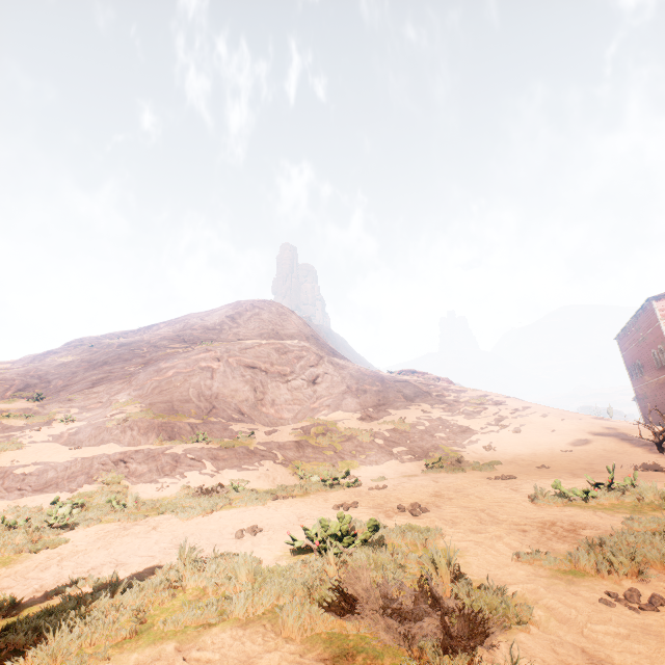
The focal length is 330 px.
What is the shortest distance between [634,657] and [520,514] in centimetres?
456

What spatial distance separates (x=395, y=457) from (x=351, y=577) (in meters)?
14.0

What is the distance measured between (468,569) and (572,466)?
1137 cm

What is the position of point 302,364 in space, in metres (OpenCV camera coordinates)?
(-2.44, 2.61, 27.36)

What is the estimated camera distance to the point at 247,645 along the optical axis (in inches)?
103

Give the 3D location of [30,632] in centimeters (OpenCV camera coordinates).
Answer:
(-271, 269, 299)

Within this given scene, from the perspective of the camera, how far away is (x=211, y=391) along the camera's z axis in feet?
71.2

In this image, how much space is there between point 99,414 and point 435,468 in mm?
18032

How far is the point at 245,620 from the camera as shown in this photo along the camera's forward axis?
9.96 ft

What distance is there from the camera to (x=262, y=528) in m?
6.48

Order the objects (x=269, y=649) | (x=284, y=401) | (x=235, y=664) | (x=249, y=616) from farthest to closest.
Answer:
(x=284, y=401), (x=249, y=616), (x=269, y=649), (x=235, y=664)

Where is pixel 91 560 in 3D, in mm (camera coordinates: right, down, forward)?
(-3888, 3687, 5375)

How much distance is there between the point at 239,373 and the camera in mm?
24344

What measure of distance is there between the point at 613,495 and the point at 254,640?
8342 mm

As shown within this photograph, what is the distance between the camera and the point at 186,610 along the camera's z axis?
3260 mm

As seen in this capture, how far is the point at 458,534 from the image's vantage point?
17.5 ft

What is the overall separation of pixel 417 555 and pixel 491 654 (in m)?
2.13

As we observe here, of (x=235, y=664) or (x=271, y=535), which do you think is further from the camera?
(x=271, y=535)

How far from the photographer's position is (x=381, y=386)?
1009 inches

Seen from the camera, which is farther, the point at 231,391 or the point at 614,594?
the point at 231,391

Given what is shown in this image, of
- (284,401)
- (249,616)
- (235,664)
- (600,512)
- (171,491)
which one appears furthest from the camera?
(284,401)

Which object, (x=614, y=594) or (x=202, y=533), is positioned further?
(x=202, y=533)

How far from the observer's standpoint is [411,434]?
59.2 ft
